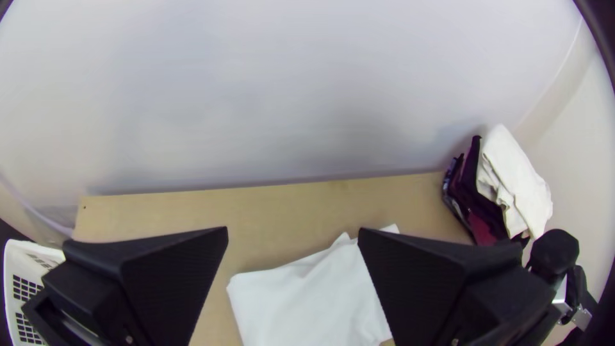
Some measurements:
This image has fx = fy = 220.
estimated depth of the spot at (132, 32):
17.3cm.
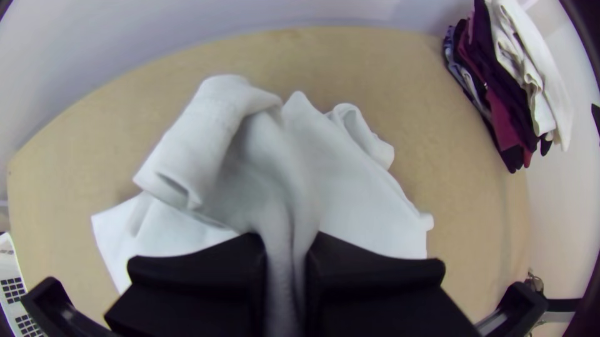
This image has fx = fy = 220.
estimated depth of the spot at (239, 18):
25.2cm.
